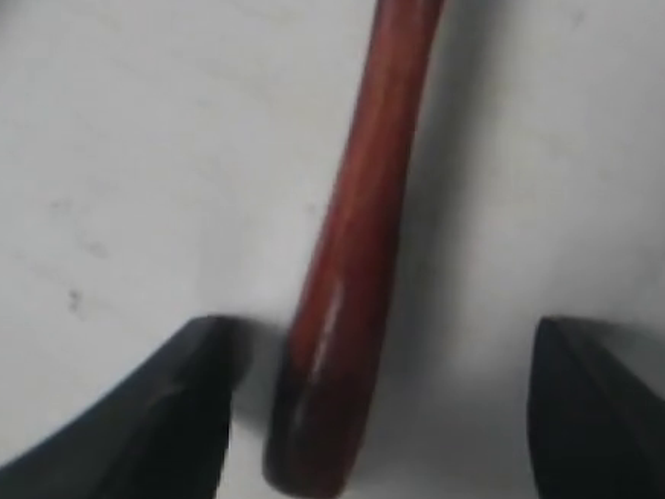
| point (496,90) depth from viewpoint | 102 millimeters |
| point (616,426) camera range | 86 millimeters |
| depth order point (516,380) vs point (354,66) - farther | point (516,380) |
